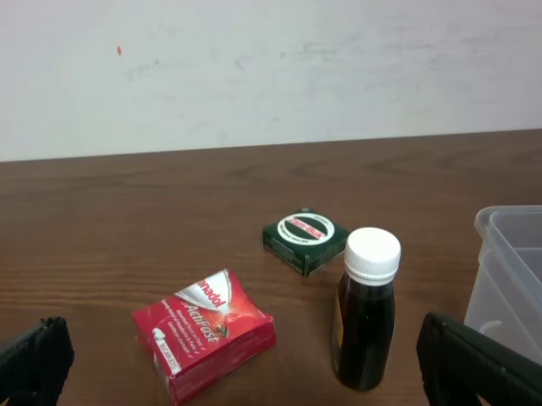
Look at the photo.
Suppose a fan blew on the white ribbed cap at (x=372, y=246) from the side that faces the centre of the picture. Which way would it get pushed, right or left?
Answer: Right
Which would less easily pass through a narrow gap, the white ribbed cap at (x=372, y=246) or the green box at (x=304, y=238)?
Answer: The green box
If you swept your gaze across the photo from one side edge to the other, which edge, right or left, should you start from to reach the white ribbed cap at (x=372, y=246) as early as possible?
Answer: Right
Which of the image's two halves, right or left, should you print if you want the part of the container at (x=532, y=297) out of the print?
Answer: Left
